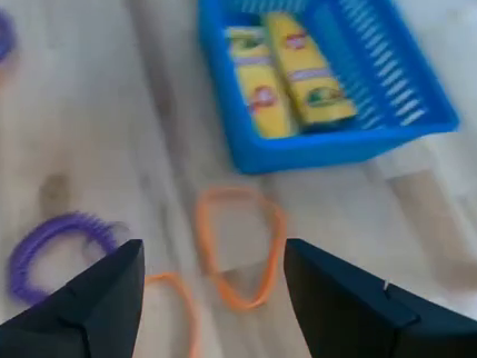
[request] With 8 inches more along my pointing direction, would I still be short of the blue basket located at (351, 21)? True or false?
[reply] False.
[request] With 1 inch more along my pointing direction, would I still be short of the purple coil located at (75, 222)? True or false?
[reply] True.
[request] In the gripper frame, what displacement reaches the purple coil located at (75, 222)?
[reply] Measured from the fingertips in the tool frame, the purple coil located at (75, 222) lies 6.7 centimetres left, 2.3 centimetres down and 6.6 centimetres forward.
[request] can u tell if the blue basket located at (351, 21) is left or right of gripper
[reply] It's right for the blue basket located at (351, 21).
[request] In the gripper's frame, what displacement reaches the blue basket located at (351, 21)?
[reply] Move the gripper 9.7 centimetres right, 7.7 centimetres up and 16.5 centimetres forward.
